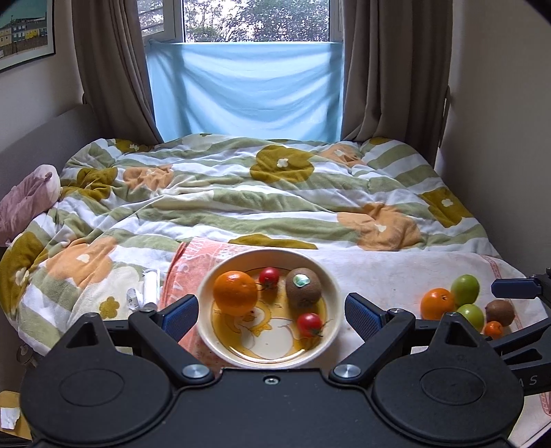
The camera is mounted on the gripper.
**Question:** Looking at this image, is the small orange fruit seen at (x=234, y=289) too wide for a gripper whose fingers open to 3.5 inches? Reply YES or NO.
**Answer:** NO.

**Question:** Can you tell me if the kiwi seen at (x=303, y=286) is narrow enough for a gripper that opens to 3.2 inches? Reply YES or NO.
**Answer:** YES.

